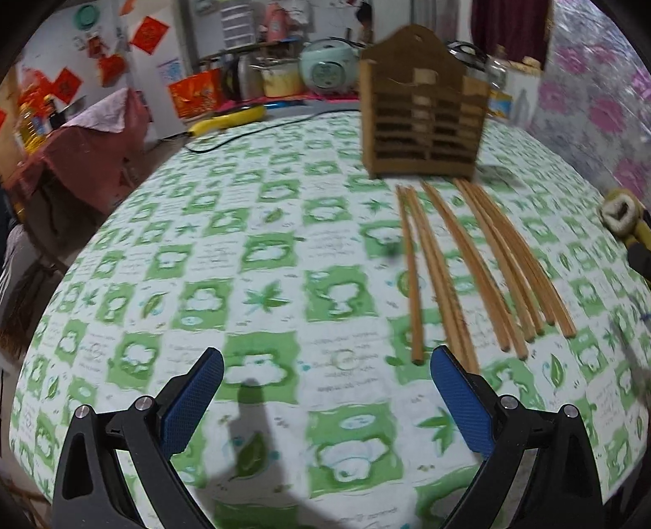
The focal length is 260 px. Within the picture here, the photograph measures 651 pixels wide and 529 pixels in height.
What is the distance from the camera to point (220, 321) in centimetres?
14.9

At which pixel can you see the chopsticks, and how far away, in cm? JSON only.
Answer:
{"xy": [472, 264], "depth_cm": 17.1}

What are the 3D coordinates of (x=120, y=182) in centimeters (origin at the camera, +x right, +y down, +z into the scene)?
(-140.3, -58.7, 126.2)

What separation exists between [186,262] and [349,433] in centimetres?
17.6

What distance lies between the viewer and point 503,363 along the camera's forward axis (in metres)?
0.117

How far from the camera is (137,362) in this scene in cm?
12.4

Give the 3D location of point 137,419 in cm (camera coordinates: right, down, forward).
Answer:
(-5.7, 4.5, 5.0)

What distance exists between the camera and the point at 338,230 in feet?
0.683

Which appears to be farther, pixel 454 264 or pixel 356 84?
pixel 356 84

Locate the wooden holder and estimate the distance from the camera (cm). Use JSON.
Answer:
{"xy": [423, 120], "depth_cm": 23.0}

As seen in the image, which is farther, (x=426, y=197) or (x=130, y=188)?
(x=130, y=188)

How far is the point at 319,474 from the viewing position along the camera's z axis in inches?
3.38

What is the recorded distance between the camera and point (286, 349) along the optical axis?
0.135 metres

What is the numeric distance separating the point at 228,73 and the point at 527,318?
1137 mm

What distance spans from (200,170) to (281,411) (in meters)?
0.363

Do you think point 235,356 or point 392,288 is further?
point 392,288

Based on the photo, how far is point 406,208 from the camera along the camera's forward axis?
0.230 m

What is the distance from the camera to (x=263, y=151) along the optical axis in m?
0.364

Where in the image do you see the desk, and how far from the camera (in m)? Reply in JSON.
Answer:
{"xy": [286, 252], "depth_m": 0.192}

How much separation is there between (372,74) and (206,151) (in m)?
0.345
